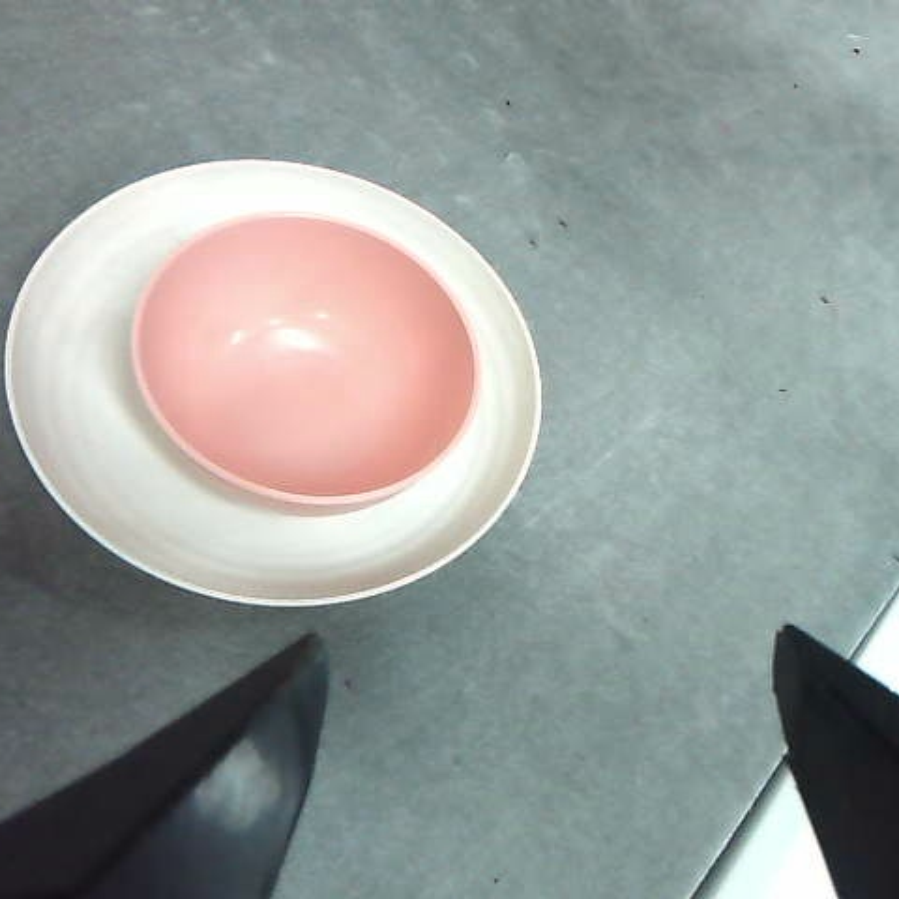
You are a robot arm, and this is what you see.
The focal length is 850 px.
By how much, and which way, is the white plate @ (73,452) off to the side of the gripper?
15.7 centimetres left, approximately.
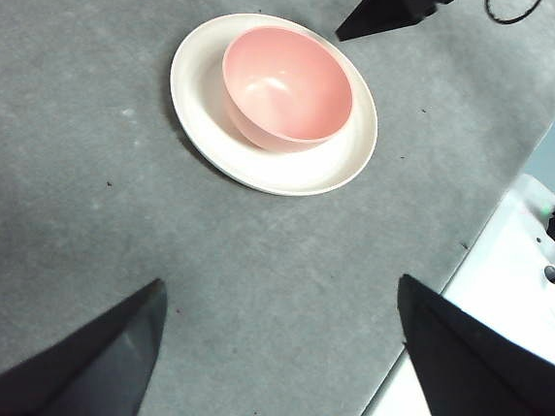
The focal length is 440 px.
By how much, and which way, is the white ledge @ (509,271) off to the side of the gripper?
22.3 centimetres right, approximately.
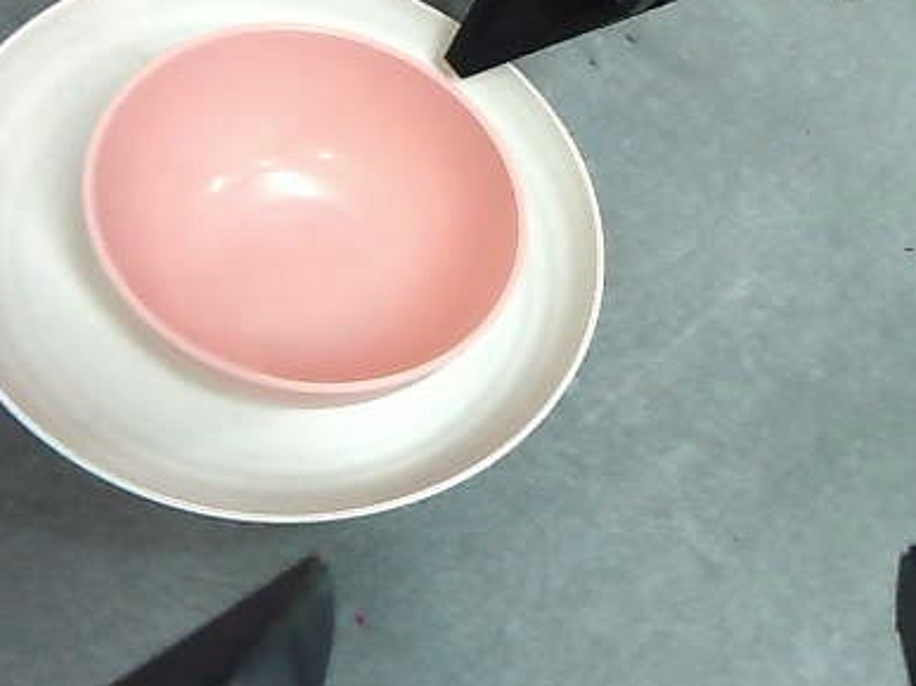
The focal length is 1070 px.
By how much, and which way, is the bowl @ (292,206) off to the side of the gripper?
11.1 centimetres left, approximately.
